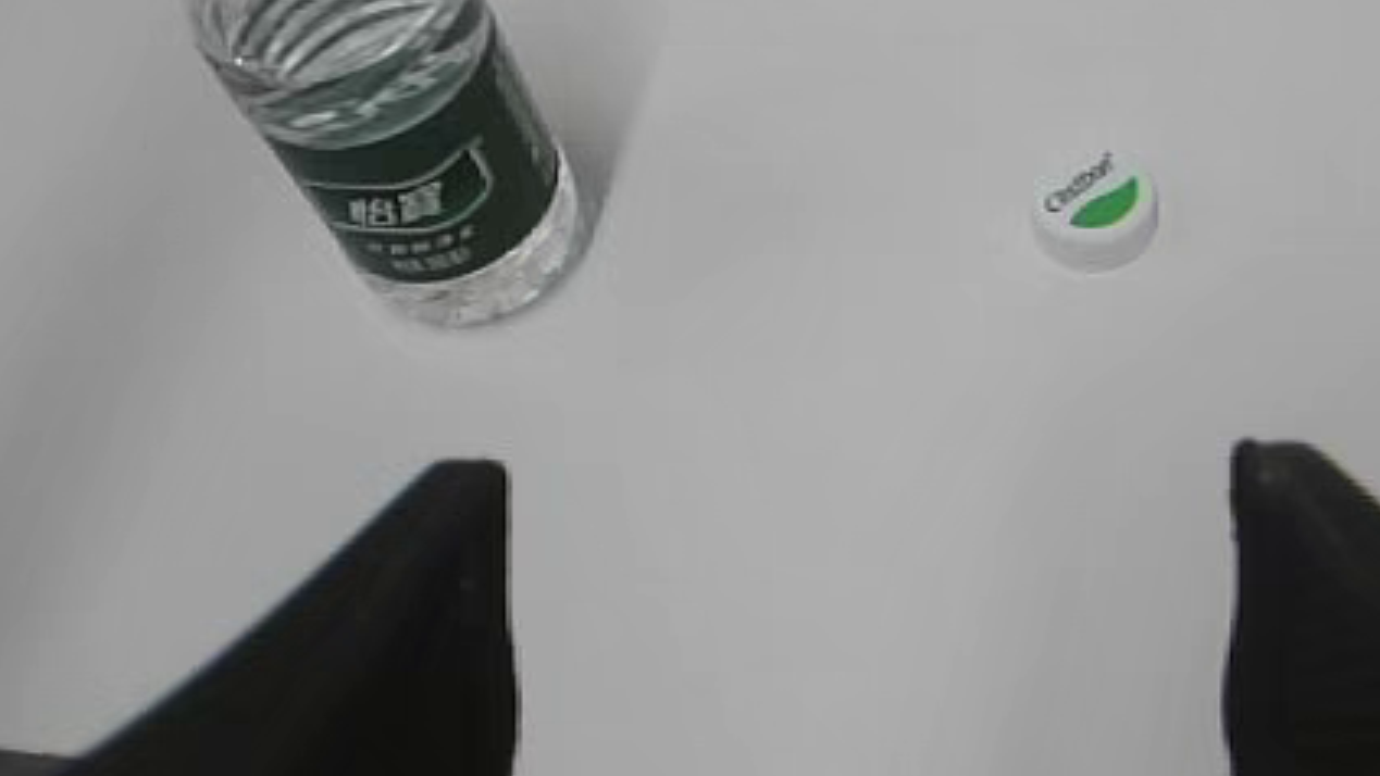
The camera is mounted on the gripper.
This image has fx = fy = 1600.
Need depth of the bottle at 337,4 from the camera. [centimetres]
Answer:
32.4
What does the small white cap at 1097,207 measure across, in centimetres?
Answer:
2.9
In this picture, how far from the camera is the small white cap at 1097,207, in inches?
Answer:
15.3
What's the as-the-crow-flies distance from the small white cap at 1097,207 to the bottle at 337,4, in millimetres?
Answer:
179
